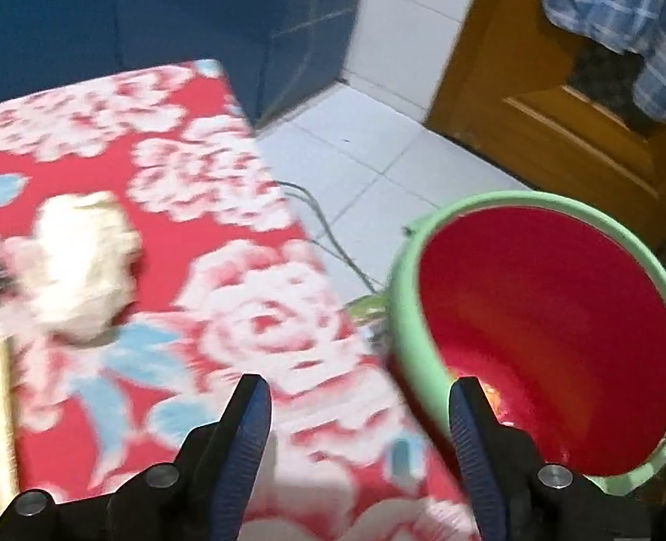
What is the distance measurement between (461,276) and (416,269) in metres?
0.137

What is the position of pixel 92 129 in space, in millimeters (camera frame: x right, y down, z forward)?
(-170, -97, 283)

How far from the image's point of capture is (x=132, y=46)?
628 mm

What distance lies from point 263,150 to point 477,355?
802 millimetres

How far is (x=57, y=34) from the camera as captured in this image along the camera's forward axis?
49.5 centimetres

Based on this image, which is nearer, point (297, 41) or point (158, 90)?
point (158, 90)

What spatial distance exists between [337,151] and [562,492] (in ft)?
3.772

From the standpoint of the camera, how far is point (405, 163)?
3.912ft

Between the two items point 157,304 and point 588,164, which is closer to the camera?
point 157,304

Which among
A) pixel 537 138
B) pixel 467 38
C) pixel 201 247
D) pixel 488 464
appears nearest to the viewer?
pixel 488 464

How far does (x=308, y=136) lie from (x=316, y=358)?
1.037 metres

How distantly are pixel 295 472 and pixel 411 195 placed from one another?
1.001 metres

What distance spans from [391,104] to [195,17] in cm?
75.9

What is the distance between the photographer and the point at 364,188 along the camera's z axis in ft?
3.614

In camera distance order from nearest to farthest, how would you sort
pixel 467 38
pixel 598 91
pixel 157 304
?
pixel 157 304, pixel 598 91, pixel 467 38

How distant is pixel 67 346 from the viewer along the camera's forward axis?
19.2 centimetres

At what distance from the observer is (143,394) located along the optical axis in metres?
0.188

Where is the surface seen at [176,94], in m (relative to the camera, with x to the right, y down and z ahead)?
(-0.121, -0.133, 0.321)

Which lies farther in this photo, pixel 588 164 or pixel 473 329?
pixel 588 164

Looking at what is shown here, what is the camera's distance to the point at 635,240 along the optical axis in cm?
32.8

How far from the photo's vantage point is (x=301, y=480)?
0.180 meters

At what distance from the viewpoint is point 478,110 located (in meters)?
1.162

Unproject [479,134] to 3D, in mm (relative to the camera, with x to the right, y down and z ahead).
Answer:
(406, -380, 1210)
